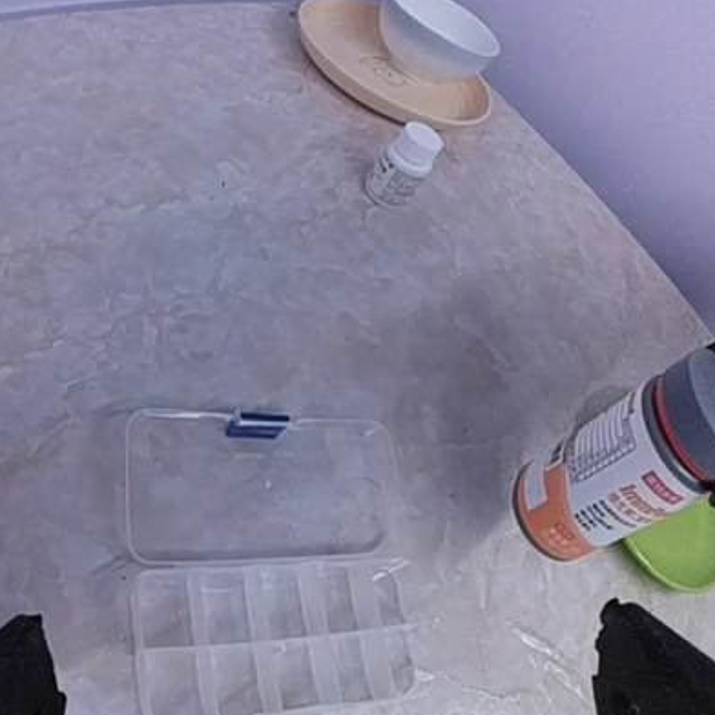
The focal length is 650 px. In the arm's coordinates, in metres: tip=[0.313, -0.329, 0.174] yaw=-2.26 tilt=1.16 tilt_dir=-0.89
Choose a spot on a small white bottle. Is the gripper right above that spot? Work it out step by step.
Small white bottle: at (407, 159)
Spot straight below the gripper: (152, 711)
Offset right in the image ≈ 0.119 m
Offset up in the image ≈ 0.329 m
Image right, in the arm's axes = (cos(yaw), sin(yaw)) = (cos(-2.26), sin(-2.26)) = (-0.636, -0.772)
Image up, in the arm's axes = (-sin(yaw), cos(yaw)) = (0.772, -0.636)
Move = offset right × image right + offset up × image up = 0.119 × (-0.636, -0.772) + 0.329 × (0.772, -0.636) = (0.178, -0.301) m
New position = tip + move = (0.313, -0.329) + (0.178, -0.301) = (0.491, -0.630) m
Length of the move = √(0.178² + (-0.301)²) = 0.350 m
Lined up (within 0.02 m)? 0.350 ≥ 0.02, so no
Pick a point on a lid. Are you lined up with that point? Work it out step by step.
Lid: at (212, 497)
Spot straight below the gripper: (152, 711)
Offset right in the image ≈ 0.019 m
Offset up in the image ≈ 0.096 m
Image right, in the arm's axes = (cos(yaw), sin(yaw)) = (cos(-2.26), sin(-2.26)) = (-0.636, -0.772)
Image up, in the arm's axes = (-sin(yaw), cos(yaw)) = (0.772, -0.636)
Move = offset right × image right + offset up × image up = 0.019 × (-0.636, -0.772) + 0.096 × (0.772, -0.636) = (0.062, -0.076) m
New position = tip + move = (0.313, -0.329) + (0.062, -0.076) = (0.375, -0.405) m
Length of the move = √(0.062² + (-0.076)²) = 0.098 m
Lined up (within 0.02 m)? 0.098 ≥ 0.02, so no
